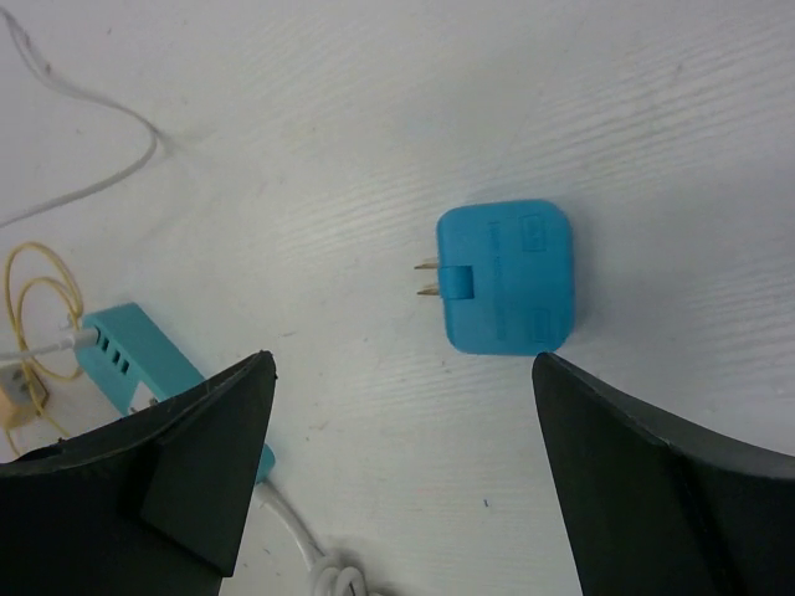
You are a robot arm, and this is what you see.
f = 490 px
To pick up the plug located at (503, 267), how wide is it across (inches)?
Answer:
I'd estimate 2.3 inches.
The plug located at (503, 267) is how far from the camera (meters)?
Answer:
The depth is 0.200 meters.
